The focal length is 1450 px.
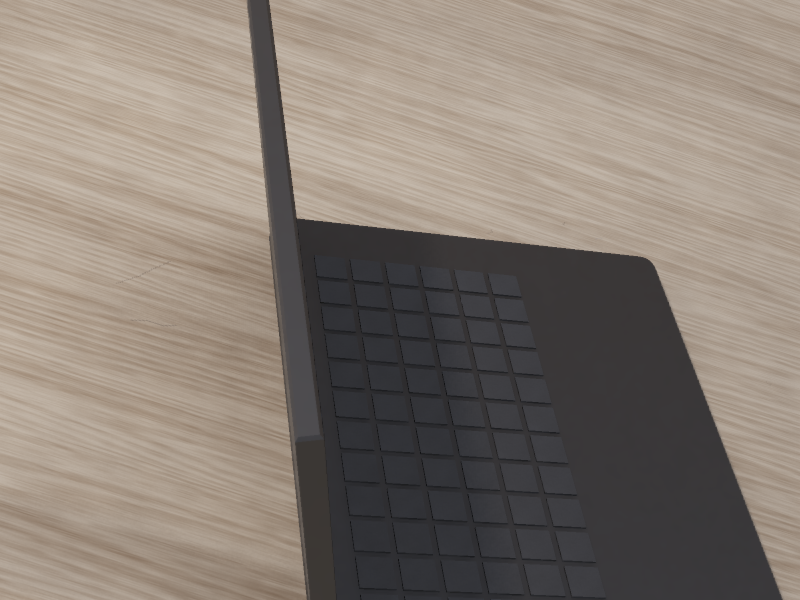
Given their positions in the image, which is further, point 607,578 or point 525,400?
point 525,400

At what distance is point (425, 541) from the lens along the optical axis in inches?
24.64

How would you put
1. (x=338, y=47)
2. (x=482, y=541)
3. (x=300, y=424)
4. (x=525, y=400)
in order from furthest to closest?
(x=338, y=47) → (x=525, y=400) → (x=482, y=541) → (x=300, y=424)

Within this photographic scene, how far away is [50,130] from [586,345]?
0.31m

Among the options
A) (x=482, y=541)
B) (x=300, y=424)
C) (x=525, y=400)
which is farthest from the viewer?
(x=525, y=400)

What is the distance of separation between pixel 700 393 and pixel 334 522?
0.742 feet

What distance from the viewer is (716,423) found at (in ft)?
2.46

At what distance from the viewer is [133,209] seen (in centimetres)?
75.5

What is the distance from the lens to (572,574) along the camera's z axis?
634 millimetres

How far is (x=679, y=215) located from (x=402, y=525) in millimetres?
337

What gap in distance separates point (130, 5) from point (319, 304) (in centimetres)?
28.2

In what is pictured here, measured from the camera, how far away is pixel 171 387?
67.1 centimetres

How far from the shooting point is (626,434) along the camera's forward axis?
709 mm

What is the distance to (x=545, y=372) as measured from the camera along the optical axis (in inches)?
28.61

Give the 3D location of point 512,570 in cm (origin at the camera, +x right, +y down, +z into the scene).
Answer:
(4.9, 11.7, 62.7)

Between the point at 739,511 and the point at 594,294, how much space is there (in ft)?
0.49

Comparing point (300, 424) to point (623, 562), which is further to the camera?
point (623, 562)

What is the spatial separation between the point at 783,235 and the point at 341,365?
341mm

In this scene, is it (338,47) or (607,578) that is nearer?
(607,578)

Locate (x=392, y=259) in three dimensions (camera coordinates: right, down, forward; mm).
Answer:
(-4, -21, 760)

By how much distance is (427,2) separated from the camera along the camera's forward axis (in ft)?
3.24

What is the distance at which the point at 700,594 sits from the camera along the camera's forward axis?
2.118 feet

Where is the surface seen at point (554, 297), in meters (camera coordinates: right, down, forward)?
(0.082, -0.001, 0.772)
